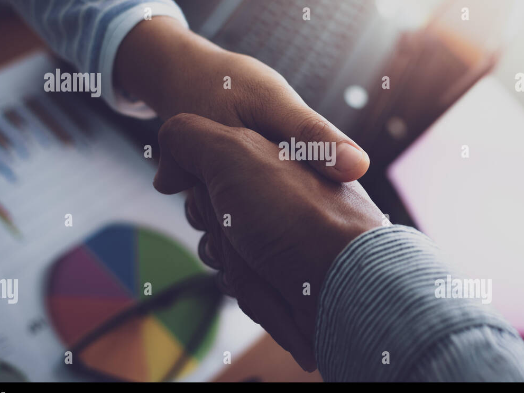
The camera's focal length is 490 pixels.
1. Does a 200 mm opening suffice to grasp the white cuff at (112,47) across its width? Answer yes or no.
Yes
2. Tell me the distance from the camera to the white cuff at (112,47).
354 mm
